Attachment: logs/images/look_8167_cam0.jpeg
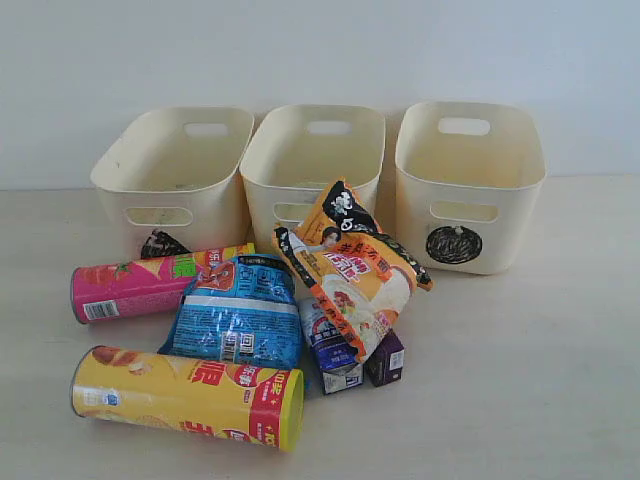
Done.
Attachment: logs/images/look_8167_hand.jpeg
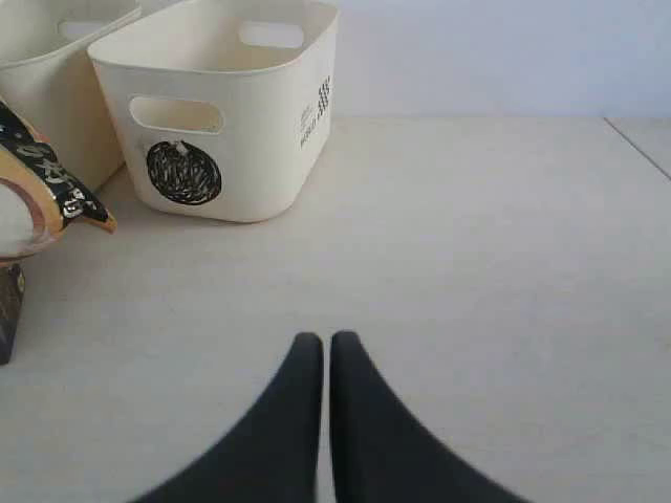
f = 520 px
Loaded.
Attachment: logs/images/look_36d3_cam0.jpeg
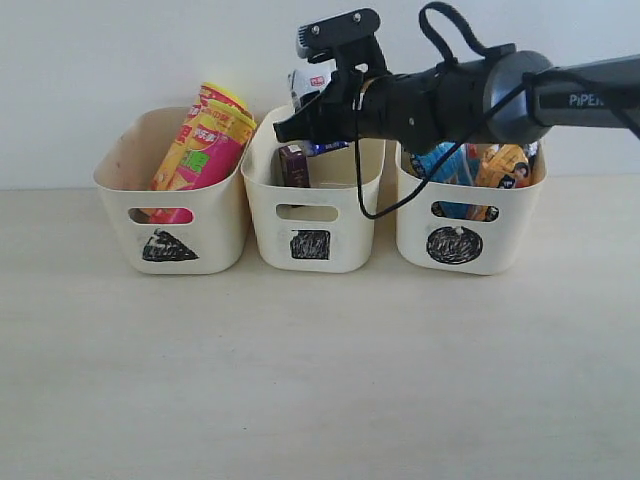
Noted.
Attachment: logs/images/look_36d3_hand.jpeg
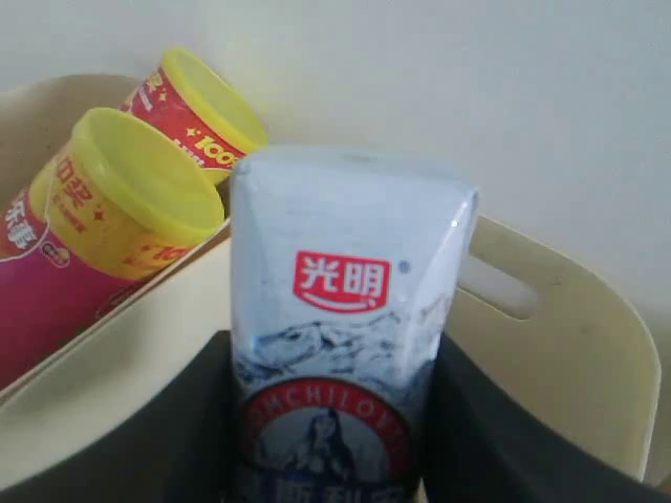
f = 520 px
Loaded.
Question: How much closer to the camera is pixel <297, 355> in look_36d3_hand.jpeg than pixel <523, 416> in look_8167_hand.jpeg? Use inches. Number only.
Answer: 8.6

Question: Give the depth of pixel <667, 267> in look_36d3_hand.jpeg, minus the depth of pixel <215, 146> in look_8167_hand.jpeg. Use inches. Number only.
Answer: -6.9

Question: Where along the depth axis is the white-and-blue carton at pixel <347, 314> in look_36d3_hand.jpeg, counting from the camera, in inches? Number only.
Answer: 3.5

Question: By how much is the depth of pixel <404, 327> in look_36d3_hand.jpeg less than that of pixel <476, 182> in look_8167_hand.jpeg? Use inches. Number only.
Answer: 17.3

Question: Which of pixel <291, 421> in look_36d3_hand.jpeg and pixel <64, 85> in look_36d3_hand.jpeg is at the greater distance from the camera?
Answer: pixel <64, 85> in look_36d3_hand.jpeg

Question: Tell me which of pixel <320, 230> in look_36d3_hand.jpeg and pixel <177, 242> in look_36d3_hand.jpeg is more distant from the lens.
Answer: pixel <177, 242> in look_36d3_hand.jpeg

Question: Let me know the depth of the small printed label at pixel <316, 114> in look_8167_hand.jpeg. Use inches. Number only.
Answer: 20.0

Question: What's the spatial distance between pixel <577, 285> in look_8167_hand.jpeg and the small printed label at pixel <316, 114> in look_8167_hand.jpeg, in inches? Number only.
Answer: 11.0

